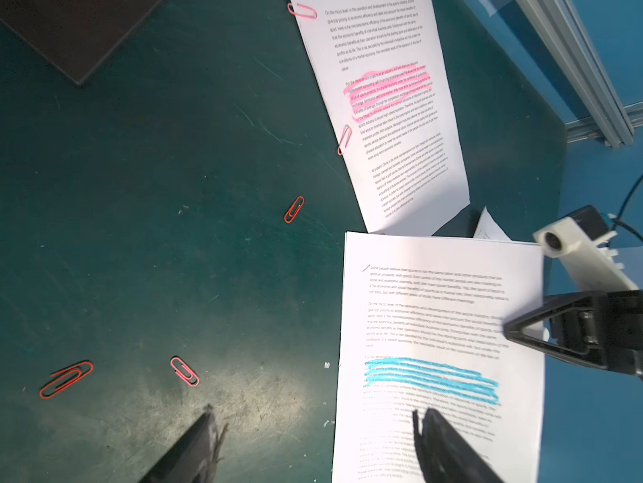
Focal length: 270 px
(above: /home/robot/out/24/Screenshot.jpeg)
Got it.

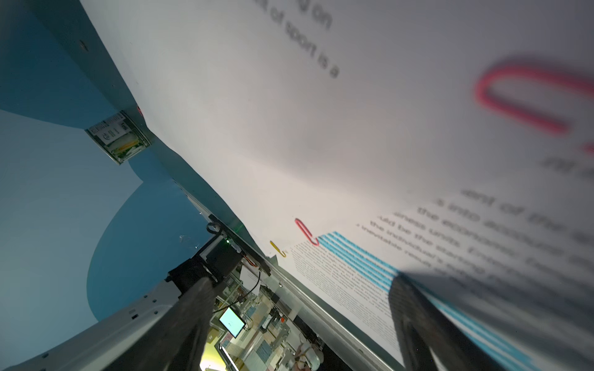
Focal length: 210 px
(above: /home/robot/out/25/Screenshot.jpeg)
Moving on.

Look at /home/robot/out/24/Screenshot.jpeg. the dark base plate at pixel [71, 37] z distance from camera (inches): 6.5
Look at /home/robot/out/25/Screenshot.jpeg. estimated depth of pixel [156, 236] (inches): 26.2
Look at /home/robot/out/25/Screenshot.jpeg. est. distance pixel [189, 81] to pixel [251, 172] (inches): 2.2
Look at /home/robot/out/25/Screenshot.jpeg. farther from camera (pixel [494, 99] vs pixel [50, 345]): pixel [50, 345]
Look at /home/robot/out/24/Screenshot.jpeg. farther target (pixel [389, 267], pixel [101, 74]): pixel [389, 267]
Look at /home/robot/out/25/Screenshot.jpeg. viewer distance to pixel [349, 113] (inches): 2.2
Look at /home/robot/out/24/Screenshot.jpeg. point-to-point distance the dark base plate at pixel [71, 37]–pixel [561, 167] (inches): 32.6
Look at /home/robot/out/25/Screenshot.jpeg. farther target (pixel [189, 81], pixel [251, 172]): pixel [251, 172]
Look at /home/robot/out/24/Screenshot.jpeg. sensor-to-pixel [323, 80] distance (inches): 10.4
